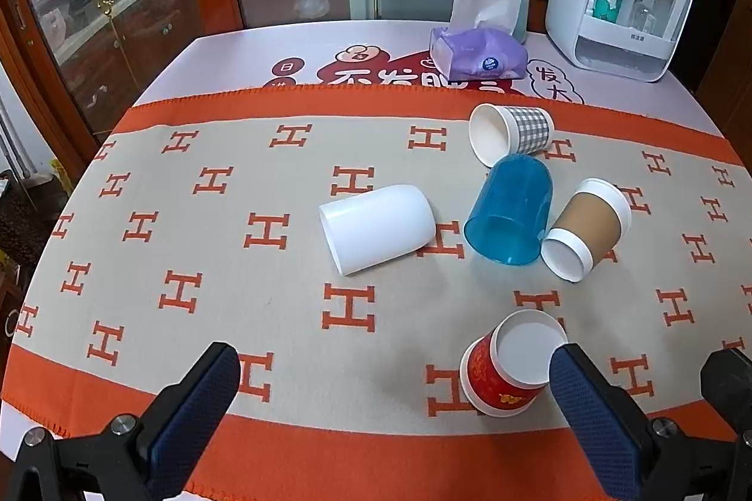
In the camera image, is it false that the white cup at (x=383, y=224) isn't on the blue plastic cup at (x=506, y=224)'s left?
yes
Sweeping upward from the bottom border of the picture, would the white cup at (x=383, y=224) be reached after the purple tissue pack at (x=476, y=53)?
no
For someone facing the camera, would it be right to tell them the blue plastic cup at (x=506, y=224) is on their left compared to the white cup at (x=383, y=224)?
yes
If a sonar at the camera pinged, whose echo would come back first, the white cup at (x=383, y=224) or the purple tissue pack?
the white cup
